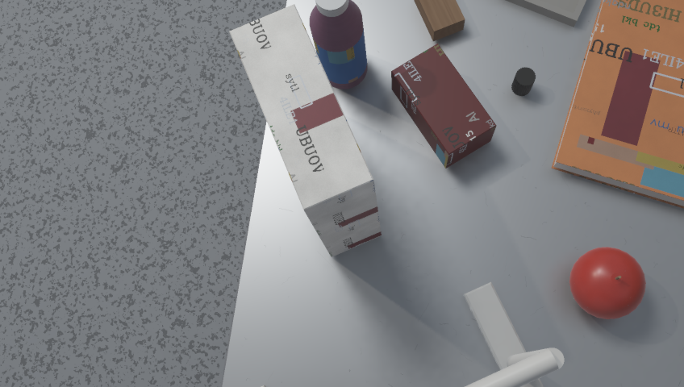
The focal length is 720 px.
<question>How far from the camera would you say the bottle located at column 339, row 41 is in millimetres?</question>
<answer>about 681 mm</answer>
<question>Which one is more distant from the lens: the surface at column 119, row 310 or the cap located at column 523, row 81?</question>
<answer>the surface at column 119, row 310</answer>
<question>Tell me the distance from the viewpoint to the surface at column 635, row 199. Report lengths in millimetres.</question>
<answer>about 735 mm</answer>
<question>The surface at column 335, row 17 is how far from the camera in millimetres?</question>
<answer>about 658 mm</answer>
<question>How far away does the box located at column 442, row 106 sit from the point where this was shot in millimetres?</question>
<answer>about 723 mm</answer>
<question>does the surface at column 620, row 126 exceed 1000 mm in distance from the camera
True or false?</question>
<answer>false</answer>
